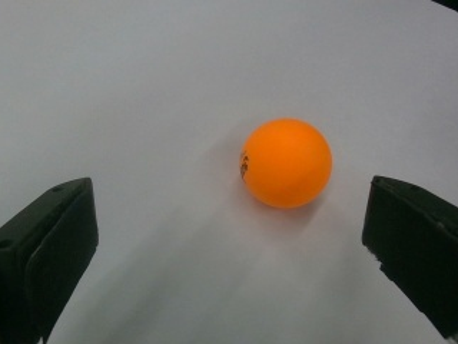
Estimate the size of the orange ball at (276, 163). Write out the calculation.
Actual size: about 3.8 cm
Opposite edges: (241, 163), (332, 163)
Size in pixels = 332 - 241 = 91 px
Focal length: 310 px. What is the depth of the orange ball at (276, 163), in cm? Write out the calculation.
Depth = focal length * actual size / size in pixels = 310 * 3.8 / 91 = 12.9 cm
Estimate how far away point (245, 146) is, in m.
0.136
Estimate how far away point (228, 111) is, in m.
0.184
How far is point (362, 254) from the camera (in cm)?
14.3
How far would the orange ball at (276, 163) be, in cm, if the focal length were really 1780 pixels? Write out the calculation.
Depth = focal length * actual size / size in pixels = 1780 * 3.8 / 91 = 74.3 cm
